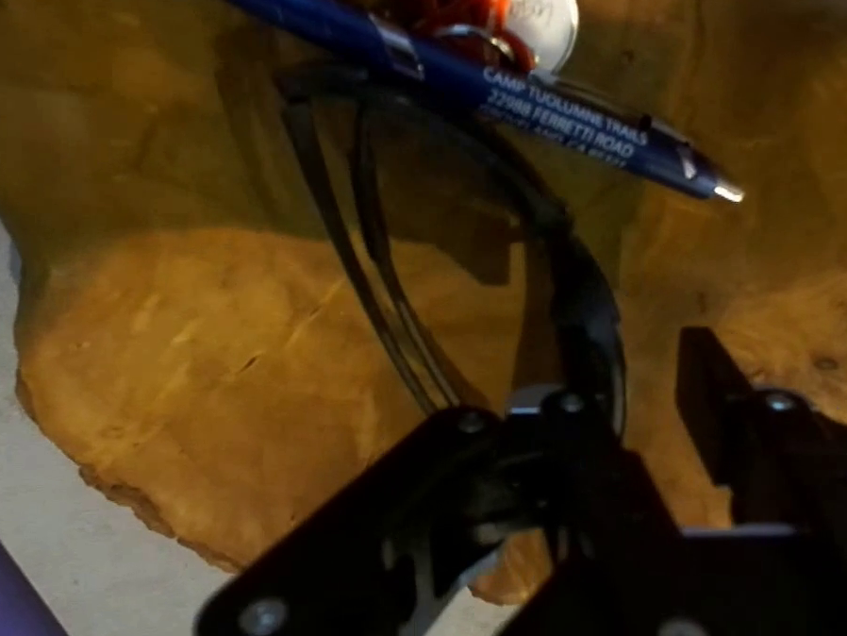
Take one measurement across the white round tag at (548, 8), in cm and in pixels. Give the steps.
Actual size ≈ 1.7 cm
Edge pixels: (506, 19), (576, 1)
Size in pixels = √((576 − 506)² + (19 − 1)²) = 72 px
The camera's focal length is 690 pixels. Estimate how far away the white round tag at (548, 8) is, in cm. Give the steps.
Distance from the camera = focal length × actual size / size in pixels = 690 × 1.7 / 72 = 16.3 cm
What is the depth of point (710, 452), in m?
0.144
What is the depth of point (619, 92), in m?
0.179
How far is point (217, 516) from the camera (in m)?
0.201
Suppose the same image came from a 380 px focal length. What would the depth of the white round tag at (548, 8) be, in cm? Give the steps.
Distance from the camera = focal length × actual size / size in pixels = 380 × 1.7 / 72 = 9.0 cm
